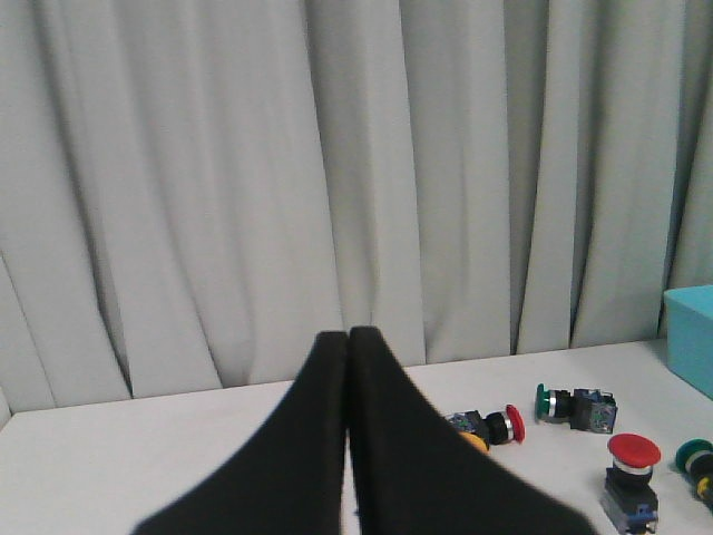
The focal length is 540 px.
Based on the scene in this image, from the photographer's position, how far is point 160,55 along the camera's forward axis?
22.39 inches

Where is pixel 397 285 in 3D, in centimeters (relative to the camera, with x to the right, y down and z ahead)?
(5.0, 5.4, 68.4)

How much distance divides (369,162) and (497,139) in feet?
0.50

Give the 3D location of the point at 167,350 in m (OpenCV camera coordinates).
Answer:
(-0.231, 0.131, 0.669)

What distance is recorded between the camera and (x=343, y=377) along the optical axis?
10.4 cm

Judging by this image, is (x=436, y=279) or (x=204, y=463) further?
(x=436, y=279)

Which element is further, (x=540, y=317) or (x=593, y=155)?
(x=540, y=317)

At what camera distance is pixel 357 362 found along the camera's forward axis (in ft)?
0.35

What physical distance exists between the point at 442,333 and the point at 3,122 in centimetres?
56.2

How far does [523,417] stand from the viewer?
2.021ft

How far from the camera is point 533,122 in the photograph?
25.45 inches

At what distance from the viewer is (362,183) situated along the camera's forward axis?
639 millimetres

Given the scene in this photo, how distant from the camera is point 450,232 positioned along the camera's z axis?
0.68 meters

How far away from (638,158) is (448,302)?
287mm

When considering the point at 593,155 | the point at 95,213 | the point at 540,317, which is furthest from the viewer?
the point at 540,317

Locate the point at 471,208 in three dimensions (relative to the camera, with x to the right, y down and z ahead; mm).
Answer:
(139, -41, 661)

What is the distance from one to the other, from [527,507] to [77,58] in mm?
611

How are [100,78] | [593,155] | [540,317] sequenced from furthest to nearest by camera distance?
[540,317] → [593,155] → [100,78]

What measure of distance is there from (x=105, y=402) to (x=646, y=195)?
723 millimetres

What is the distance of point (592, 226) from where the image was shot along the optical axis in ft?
2.28

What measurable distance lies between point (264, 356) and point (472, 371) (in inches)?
10.68

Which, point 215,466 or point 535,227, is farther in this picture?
point 535,227

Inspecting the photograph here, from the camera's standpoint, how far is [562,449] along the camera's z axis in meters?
0.56
